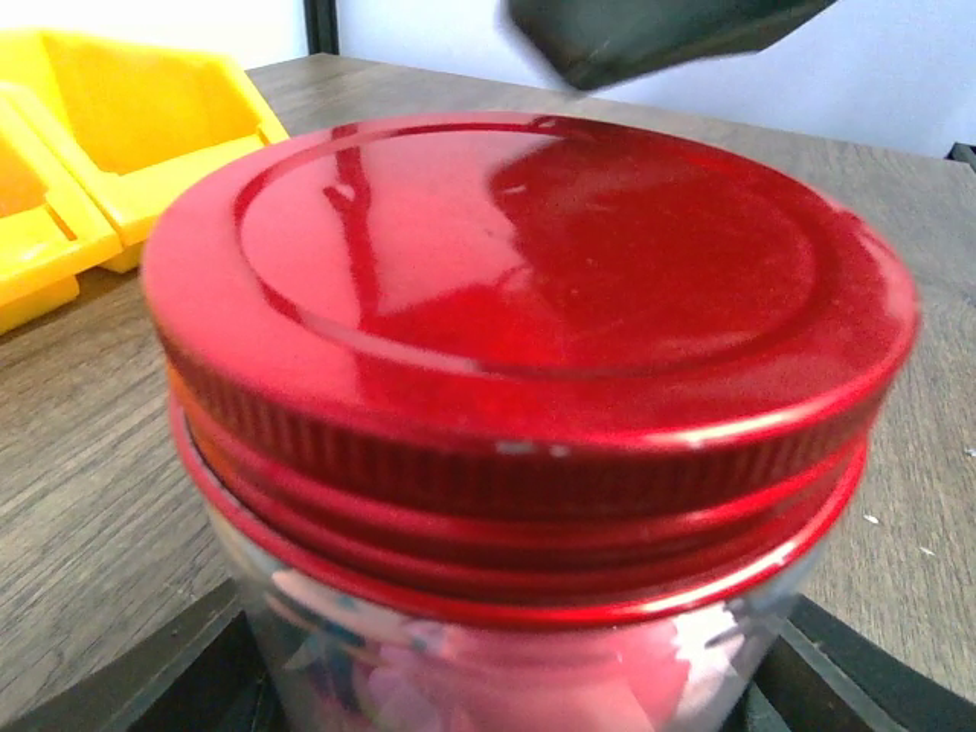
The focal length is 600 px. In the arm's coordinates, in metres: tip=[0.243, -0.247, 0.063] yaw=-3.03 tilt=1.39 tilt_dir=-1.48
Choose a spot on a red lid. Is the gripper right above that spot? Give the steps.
Red lid: at (504, 359)
Going straight down, the gripper lands at: (498, 588)
Gap right in the picture ≈ -0.005 m
Gap up in the picture ≈ -0.021 m (measured parallel to the ground, though from here the point appears above the landing spot)
Picture right, in the arm's axes = (cos(yaw), sin(yaw)) = (cos(-3.03), sin(-3.03)) = (-0.994, -0.111)
Picture up, in the arm's axes = (-sin(yaw), cos(yaw)) = (0.111, -0.994)
Move = gap right * picture right + gap up * picture up = -0.005 * (-0.994, -0.111) + (-0.021) * (0.111, -0.994) = (0.003, 0.021) m
Target = tip + move = (0.243, -0.247) + (0.003, 0.021) = (0.246, -0.226) m
Distance to move = sqrt(0.003^2 + 0.021^2) = 0.021 m
Lined up (within 0.02 m)? 0.021 >= 0.02, so no
